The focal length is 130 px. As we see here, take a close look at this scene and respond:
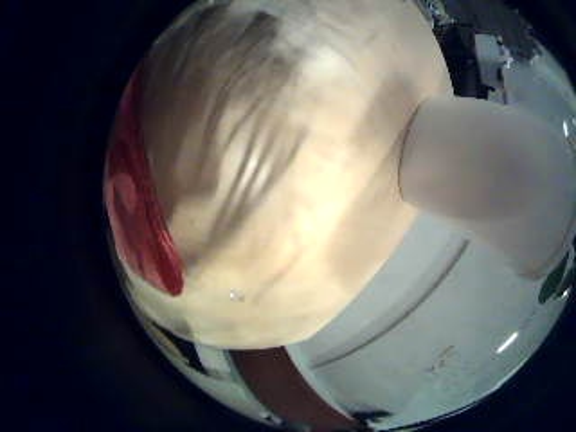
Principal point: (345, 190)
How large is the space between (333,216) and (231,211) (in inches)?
3.19

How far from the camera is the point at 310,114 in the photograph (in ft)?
0.243

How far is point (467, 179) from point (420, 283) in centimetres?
68.5

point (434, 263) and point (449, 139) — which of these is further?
point (434, 263)

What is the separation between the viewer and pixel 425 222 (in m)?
0.603

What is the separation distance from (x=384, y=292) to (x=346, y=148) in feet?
2.631

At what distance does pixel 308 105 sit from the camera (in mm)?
71

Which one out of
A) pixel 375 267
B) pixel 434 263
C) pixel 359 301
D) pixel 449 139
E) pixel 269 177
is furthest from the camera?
pixel 359 301

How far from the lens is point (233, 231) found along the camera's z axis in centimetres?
7.2

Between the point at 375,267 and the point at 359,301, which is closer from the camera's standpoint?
the point at 375,267

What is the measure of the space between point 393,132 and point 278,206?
0.119 metres

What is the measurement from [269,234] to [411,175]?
5.68 inches

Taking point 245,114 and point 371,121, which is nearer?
point 245,114

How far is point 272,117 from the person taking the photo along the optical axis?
63 millimetres

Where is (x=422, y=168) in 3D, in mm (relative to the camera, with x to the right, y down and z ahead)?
(75, -22, 121)

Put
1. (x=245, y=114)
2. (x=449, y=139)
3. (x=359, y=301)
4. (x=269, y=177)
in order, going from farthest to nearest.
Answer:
(x=359, y=301)
(x=449, y=139)
(x=269, y=177)
(x=245, y=114)

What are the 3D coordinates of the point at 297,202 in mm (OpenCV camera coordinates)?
(-34, 9, 94)

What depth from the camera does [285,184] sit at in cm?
8.4

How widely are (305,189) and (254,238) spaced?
0.053 m

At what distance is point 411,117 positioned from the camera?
0.127 m

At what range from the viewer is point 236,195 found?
0.221 feet

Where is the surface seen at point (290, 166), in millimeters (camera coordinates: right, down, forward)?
(-35, -15, 81)

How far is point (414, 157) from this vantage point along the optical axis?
126 millimetres
